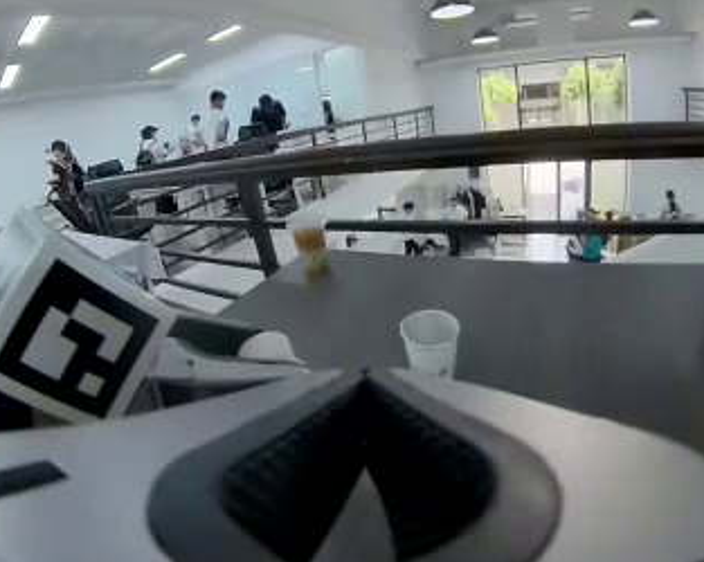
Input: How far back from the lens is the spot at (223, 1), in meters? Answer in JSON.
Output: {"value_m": 2.33}
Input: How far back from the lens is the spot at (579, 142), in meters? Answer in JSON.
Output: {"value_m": 0.61}
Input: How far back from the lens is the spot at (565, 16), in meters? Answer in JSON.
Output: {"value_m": 4.47}
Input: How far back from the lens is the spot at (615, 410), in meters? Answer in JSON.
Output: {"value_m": 0.35}
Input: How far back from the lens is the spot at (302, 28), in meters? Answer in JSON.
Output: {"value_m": 3.44}
